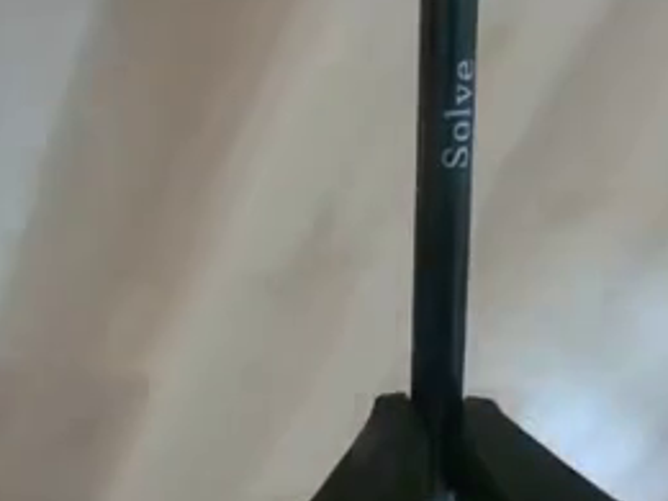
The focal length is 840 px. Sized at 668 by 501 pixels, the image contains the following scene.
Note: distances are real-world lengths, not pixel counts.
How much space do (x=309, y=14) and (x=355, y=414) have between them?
12.1cm

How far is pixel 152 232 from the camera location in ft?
0.59

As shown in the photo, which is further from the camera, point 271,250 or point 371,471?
point 271,250

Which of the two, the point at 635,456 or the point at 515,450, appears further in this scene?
the point at 635,456

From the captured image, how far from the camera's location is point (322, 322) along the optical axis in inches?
8.46

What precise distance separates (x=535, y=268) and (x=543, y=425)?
76mm

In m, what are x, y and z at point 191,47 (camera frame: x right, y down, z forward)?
(-0.027, -0.038, 0.160)

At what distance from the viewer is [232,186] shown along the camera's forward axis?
0.592 feet

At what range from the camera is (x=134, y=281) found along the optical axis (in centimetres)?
18.4

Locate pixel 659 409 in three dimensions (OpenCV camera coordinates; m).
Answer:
(0.125, 0.061, 0.315)

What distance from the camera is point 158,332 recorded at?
195mm

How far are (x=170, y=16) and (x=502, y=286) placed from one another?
0.12m

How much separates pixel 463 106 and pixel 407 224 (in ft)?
0.37

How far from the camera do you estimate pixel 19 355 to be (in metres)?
0.18

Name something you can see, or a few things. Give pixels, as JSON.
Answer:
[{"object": "thin stick", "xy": [445, 127]}]

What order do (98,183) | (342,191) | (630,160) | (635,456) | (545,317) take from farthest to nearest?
(635,456)
(545,317)
(630,160)
(342,191)
(98,183)

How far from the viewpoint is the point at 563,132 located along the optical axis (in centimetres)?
21.2

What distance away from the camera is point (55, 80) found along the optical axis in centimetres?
15.3
